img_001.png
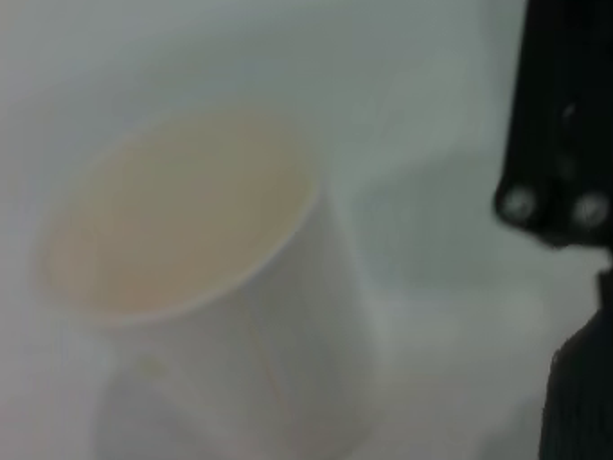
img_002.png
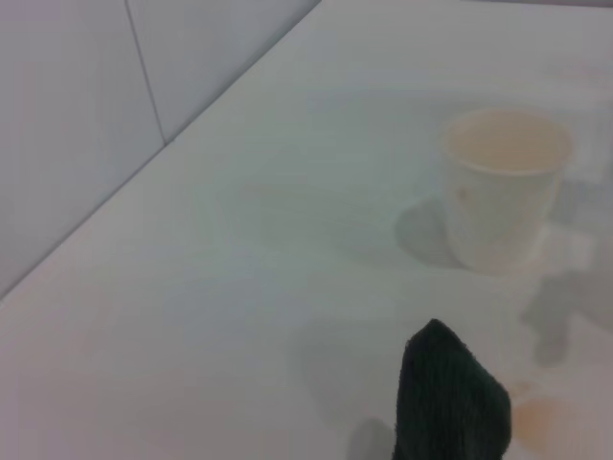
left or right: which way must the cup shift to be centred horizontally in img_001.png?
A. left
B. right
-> B
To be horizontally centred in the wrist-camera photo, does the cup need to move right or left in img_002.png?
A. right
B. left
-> B
